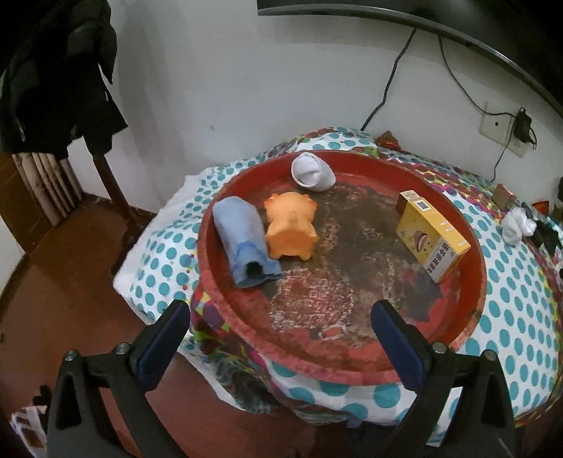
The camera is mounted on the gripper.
Prompt: Across, is the white rolled sock at (311,171) bigger than 3 centimetres?
Response: Yes

Prompt: Which one is more distant from the lens: the white rolled sock at (311,171) or the rolled blue cloth at (241,240)?
Response: The white rolled sock

Prompt: What's the depth of the yellow box at (431,238) in this frame? Report lengths in centimetres. A rough figure will do. Write numbers in words.
Response: Nineteen centimetres

Prompt: What's the camera depth reading for the orange pig toy at (290,227)? Report lengths in centimetres. A rough figure will do. Write numbers in words.
Response: Twenty centimetres

